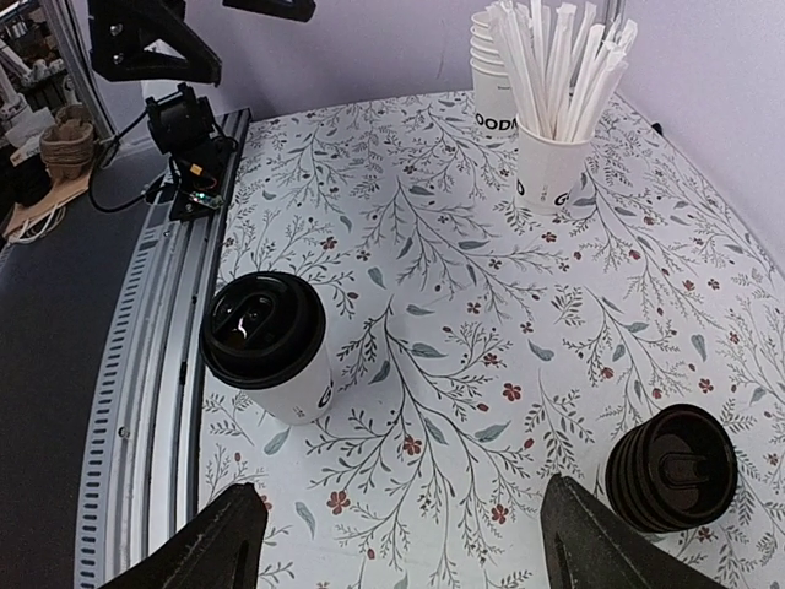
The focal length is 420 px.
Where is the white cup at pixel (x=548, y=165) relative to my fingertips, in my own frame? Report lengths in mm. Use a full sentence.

Your fingertips get to the white cup at pixel (x=548, y=165) if you move the hand 164 mm to the right, 34 mm up and 365 mm forward.

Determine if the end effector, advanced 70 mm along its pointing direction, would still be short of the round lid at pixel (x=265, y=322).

Yes

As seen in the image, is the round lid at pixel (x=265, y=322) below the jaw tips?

No.

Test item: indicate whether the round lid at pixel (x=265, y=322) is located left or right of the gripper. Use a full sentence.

Compared with the jaws, the round lid at pixel (x=265, y=322) is off to the left.

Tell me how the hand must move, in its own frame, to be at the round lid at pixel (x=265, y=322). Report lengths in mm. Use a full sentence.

The fingertips will meet the round lid at pixel (x=265, y=322) after a gripper-frame move of 81 mm to the left, 37 mm down and 158 mm forward.

